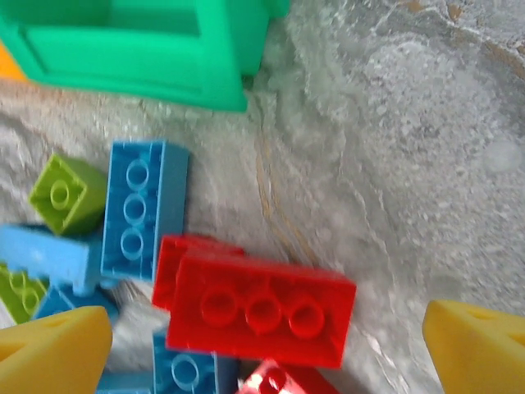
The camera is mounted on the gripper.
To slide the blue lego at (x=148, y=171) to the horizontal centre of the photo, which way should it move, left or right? right
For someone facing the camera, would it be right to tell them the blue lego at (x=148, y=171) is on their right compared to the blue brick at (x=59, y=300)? no
